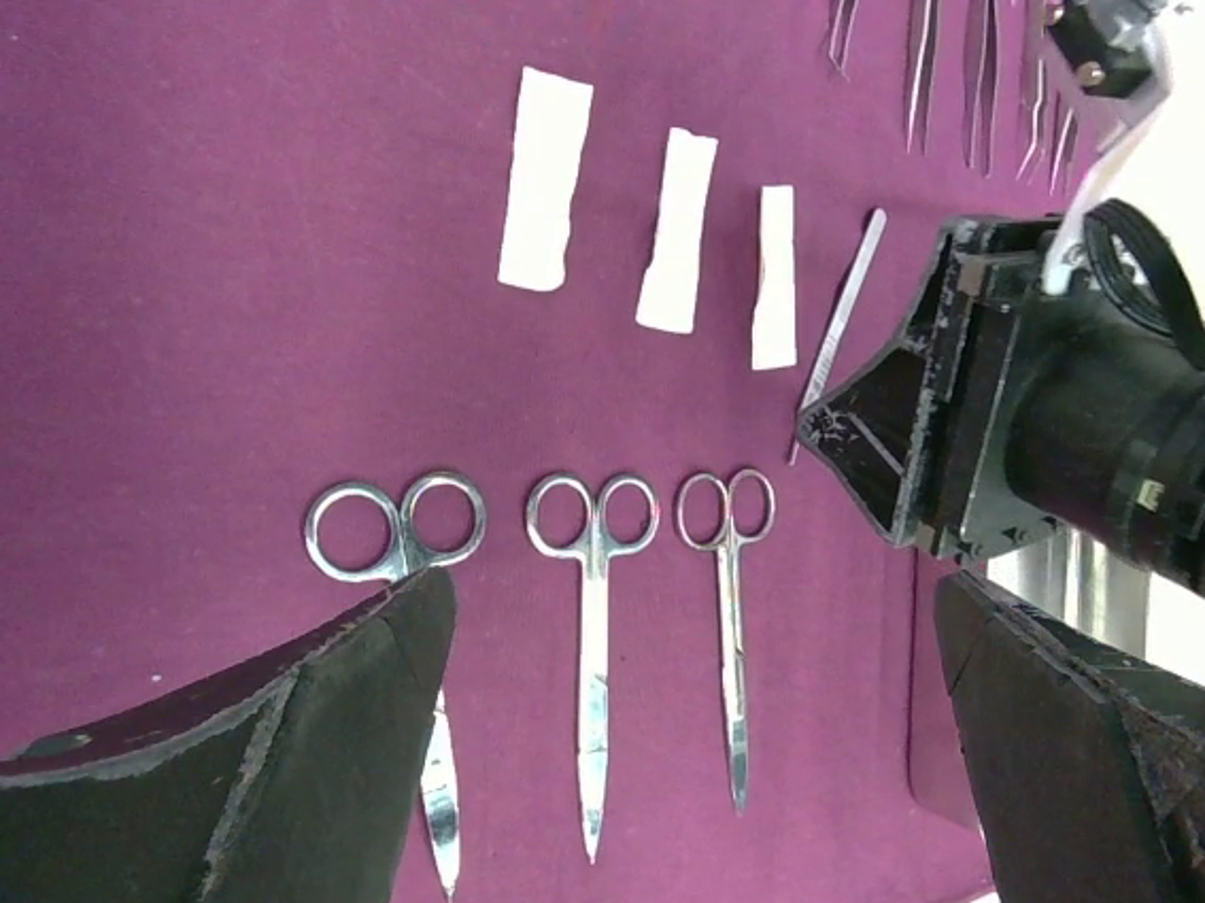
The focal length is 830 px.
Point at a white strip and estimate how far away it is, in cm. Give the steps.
Position in the image: (555, 103)
Endpoints: (527, 290), (558, 77)
Apparent size = √((558 - 527)² + (290 - 77)²) = 215 px
Real size ≈ 7.1 cm
Depth = focal length · real size / apparent size = 830 · 7.1 / 215 = 27.4 cm
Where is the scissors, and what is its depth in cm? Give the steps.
Position in the image: (598, 547)
Endpoints: (591, 496), (591, 861)
Apparent size = 861 - 496 = 365 px
Real size ≈ 12.9 cm
Depth = focal length · real size / apparent size = 830 · 12.9 / 365 = 29.3 cm
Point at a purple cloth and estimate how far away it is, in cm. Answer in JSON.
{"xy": [258, 315], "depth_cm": 22.5}
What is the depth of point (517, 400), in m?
0.271
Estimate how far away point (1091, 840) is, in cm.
9.1
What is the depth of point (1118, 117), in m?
0.190
